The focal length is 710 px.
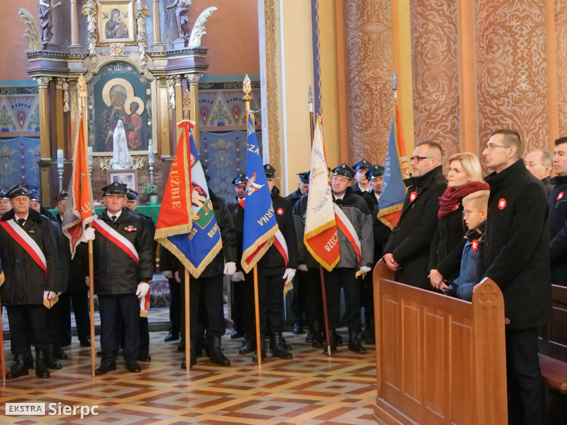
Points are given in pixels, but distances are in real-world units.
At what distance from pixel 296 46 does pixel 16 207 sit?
491cm

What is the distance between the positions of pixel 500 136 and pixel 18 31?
1458cm

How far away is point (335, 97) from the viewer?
33.0 feet

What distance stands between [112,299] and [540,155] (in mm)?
4085

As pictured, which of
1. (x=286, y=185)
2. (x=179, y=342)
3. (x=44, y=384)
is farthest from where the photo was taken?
(x=286, y=185)

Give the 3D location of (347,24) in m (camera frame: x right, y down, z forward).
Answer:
(0.86, -2.53, 9.57)

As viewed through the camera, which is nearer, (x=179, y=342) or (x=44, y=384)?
(x=44, y=384)

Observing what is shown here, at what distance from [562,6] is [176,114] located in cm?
983

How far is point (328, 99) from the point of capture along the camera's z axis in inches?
396

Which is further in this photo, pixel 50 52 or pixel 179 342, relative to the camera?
pixel 50 52

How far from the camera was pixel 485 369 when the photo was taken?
3508mm

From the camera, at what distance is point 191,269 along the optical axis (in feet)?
22.4

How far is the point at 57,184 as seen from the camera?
15320 mm

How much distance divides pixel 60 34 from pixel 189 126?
1020cm

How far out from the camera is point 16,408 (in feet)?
17.9

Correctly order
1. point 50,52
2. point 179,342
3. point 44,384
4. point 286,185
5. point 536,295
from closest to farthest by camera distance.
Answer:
1. point 536,295
2. point 44,384
3. point 179,342
4. point 286,185
5. point 50,52

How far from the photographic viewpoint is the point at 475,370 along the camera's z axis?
3.51 meters

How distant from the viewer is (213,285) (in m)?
7.14

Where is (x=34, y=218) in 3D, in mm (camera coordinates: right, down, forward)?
(-2385, 61, 6820)

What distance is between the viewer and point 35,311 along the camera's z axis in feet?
22.1

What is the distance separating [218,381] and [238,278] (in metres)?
1.52

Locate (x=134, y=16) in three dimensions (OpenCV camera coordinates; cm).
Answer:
(-335, -439, 1595)

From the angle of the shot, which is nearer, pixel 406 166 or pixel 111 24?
pixel 406 166
